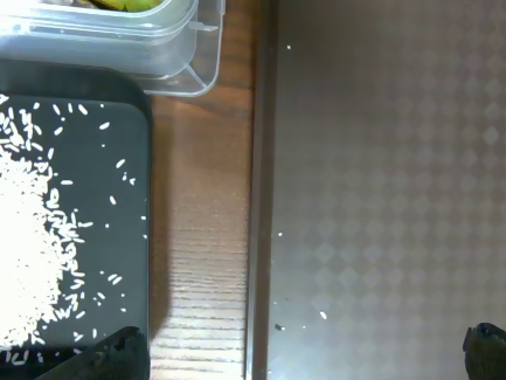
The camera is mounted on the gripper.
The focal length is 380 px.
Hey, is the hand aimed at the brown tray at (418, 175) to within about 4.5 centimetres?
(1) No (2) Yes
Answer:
(1)
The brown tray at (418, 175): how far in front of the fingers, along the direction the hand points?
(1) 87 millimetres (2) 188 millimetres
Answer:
(2)
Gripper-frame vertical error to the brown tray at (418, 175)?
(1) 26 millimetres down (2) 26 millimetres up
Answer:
(1)
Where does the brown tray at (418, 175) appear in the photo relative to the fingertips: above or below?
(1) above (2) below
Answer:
(1)
